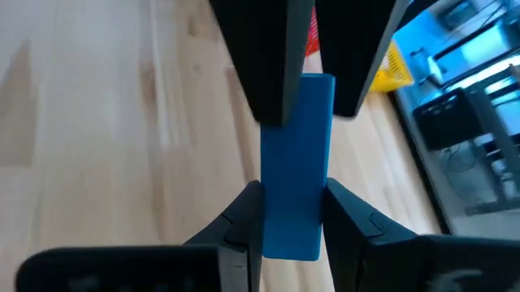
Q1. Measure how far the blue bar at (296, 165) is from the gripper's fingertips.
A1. 0.020 m

